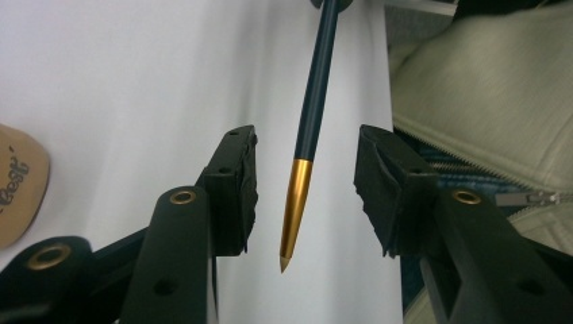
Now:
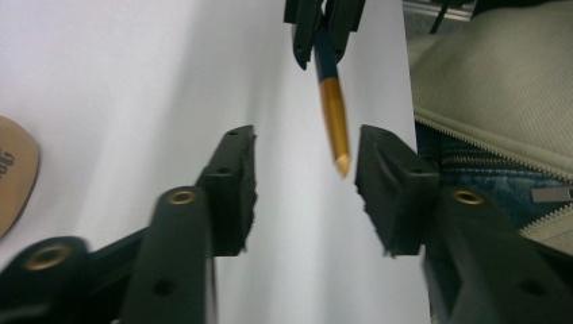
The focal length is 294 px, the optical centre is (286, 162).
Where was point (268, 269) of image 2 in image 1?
[257, 265]
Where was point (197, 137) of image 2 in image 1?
[194, 145]
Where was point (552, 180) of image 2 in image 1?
[512, 186]
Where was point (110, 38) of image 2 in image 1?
[111, 52]
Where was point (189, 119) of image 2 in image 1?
[186, 128]
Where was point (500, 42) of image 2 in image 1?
[475, 55]
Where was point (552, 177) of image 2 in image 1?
[511, 184]
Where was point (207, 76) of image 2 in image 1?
[202, 87]
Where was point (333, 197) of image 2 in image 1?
[317, 200]
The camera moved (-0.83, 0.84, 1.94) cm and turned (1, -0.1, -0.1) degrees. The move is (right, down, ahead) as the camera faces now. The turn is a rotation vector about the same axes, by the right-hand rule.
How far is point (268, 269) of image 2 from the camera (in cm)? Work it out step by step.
Match in image 1: (257, 265)
Lens distortion: small
Corrected for the turn = (257, 265) rotated by (-1, 0.1, 0.1) degrees = (257, 271)
Parallax in x = 257 - 268 = -11 px
Pixels from centre = 257 - 286 = -29 px
Depth = (focal length * move right - pixels from centre * move ahead) / parallax = (294 * (-0.83) - (-29) * 1.94) / (-11) = (-244.02 - (-56.26)) / (-11) = -187.76 / (-11) = 17.1 cm
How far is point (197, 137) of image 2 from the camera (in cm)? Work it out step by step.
Match in image 1: (194, 145)
Lens distortion: small
Corrected for the turn = (194, 145) rotated by (-1, 0.1, 0.1) degrees = (195, 150)
Parallax in y = 150 - 137 = 13 px
Pixels from centre = 150 - 162 = -12 px
Depth = (focal length * move down - pixels from centre * move ahead) / parallax = (294 * 0.84 - (-12) * 1.94) / 13 = (246.96 - (-23.28)) / 13 = 270.24 / 13 = 20.8 cm
